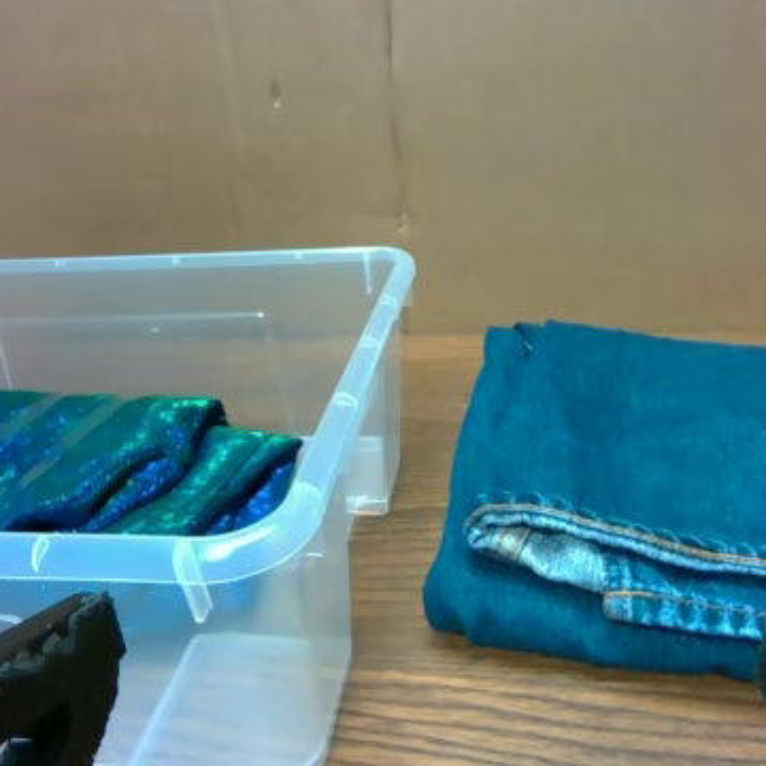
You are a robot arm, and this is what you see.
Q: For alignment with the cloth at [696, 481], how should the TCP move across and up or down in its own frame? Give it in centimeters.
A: 12.6 cm right, 11.5 cm down
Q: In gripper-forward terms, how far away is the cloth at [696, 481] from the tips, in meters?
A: Around 0.217 m
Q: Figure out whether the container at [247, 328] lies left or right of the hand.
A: Left
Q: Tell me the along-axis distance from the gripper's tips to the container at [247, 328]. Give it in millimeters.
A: Around 346 mm
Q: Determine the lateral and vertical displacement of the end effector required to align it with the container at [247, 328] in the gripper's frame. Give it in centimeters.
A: 12.5 cm left, 8.3 cm down
